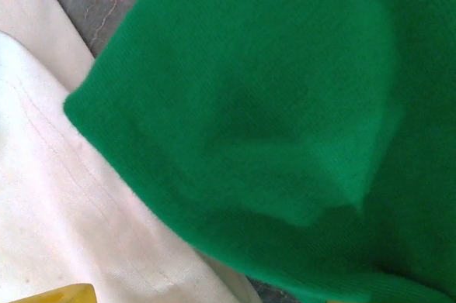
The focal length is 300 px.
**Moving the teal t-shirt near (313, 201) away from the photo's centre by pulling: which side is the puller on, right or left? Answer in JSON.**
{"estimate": "right"}

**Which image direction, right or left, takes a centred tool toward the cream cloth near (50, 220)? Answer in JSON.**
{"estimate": "left"}

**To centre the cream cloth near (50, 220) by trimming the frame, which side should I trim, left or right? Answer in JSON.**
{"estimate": "right"}

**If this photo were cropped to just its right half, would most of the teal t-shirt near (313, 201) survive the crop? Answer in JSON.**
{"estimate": "yes"}

